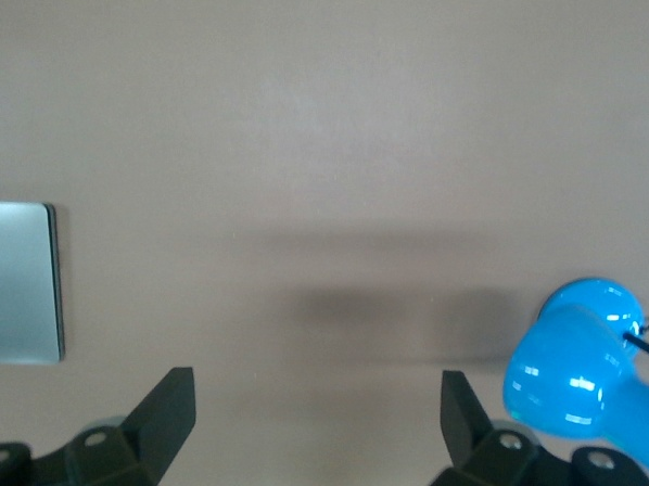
### Quick sanity check: is the lamp at [592, 382] closer than 19 cm to the end effector tips?
nope

